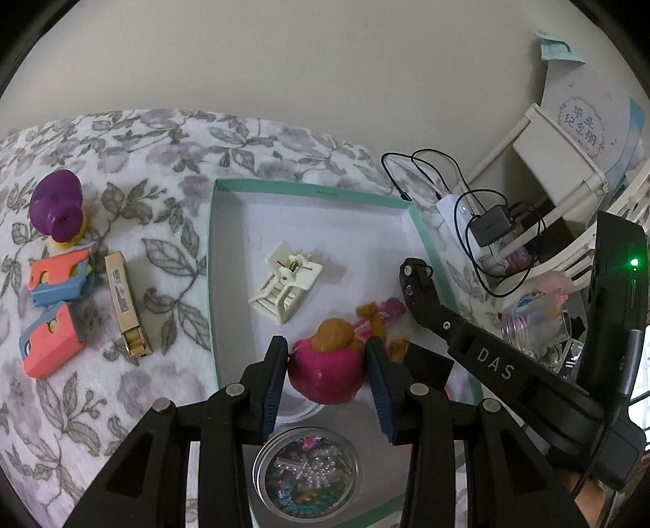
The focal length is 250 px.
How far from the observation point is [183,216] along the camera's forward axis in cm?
19.7

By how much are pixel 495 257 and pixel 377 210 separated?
0.935ft

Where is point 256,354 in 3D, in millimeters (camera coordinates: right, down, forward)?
(-49, 55, 170)

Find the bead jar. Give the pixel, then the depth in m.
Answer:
(306, 471), 0.121 m

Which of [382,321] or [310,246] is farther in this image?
[310,246]

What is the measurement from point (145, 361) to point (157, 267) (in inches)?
2.98

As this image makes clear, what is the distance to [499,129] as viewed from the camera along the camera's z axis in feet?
1.155

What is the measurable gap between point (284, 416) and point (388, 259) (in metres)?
0.188

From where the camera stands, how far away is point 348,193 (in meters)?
0.254

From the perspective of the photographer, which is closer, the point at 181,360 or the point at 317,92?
the point at 181,360

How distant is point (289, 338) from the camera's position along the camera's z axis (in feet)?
0.609

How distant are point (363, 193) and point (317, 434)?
9.17 inches

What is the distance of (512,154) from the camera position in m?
0.403

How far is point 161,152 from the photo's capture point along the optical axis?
0.217 m

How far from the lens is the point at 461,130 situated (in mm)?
375

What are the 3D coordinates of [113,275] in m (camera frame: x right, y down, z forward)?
(-0.153, -0.003, 0.134)

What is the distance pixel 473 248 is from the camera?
1.090 feet

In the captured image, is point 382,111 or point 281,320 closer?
point 281,320
